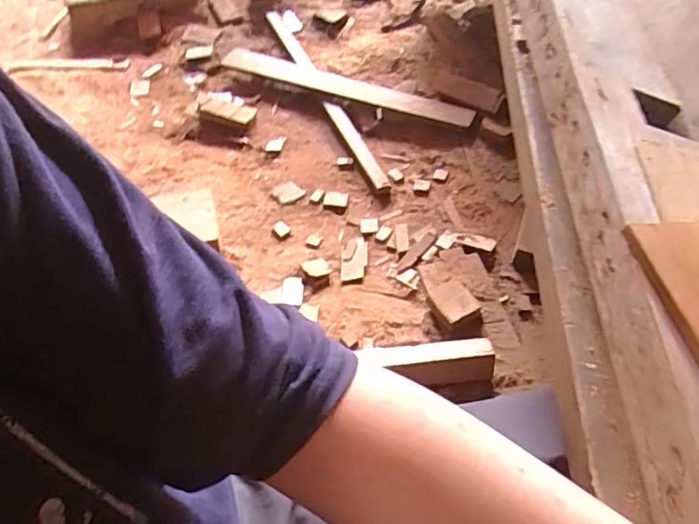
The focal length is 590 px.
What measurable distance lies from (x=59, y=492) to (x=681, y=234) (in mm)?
451

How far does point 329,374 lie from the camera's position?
293 millimetres

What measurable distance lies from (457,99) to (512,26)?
0.351 meters

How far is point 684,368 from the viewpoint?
393mm

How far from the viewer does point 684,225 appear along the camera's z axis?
18.20 inches

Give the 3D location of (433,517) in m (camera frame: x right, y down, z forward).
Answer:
(0.040, 0.122, 0.284)

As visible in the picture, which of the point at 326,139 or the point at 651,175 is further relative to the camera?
the point at 326,139

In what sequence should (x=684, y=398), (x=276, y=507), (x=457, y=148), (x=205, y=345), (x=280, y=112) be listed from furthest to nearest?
1. (x=280, y=112)
2. (x=457, y=148)
3. (x=276, y=507)
4. (x=684, y=398)
5. (x=205, y=345)

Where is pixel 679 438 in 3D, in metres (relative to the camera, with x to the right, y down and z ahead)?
(0.210, 0.112, 0.376)

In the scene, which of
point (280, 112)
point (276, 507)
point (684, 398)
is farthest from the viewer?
point (280, 112)

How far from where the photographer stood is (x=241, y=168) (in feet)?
3.388

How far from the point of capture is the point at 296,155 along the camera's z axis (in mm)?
1035

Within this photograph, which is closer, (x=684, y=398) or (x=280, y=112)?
(x=684, y=398)

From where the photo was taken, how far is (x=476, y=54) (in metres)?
1.124

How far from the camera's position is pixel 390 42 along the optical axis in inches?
47.87

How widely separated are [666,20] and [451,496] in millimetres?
634

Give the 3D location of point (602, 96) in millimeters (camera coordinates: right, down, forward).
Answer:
(240, -157, 561)

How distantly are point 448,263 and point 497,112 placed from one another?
32.0cm

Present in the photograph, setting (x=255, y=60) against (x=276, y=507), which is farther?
(x=255, y=60)

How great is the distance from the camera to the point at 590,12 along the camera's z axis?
27.98 inches

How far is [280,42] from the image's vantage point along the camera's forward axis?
1.285 metres

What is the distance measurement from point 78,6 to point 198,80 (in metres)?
0.344

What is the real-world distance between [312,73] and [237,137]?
0.214 m
